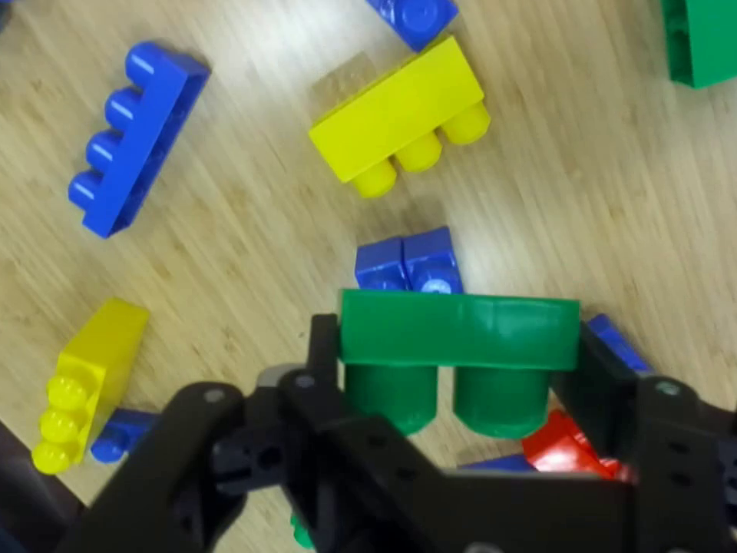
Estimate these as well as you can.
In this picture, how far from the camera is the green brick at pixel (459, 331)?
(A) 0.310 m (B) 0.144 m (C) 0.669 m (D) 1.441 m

B

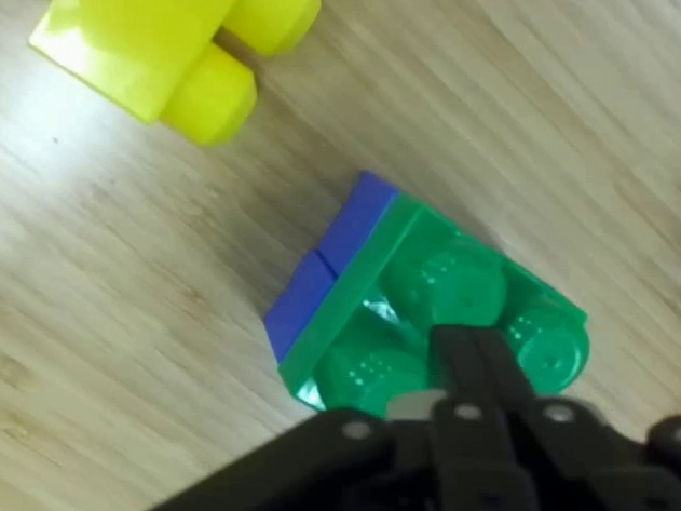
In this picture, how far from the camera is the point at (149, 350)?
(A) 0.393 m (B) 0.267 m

B

